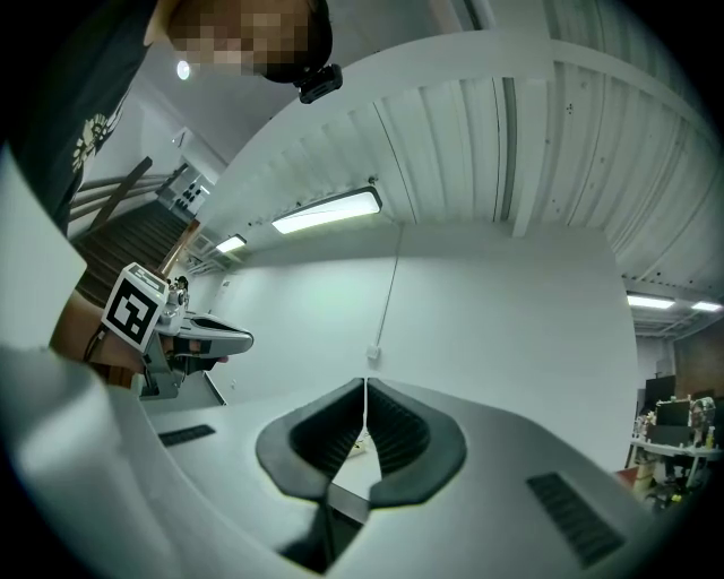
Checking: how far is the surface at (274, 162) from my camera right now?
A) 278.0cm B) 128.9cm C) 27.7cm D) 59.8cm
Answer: B) 128.9cm
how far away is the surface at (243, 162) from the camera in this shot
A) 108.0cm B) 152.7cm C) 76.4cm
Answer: A) 108.0cm
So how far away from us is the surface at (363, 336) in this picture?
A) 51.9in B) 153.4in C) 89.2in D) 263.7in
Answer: A) 51.9in
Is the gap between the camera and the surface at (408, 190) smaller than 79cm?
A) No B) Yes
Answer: A) No
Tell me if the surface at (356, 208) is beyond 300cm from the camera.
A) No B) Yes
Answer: A) No
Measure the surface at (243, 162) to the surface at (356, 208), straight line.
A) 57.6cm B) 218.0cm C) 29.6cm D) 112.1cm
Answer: D) 112.1cm
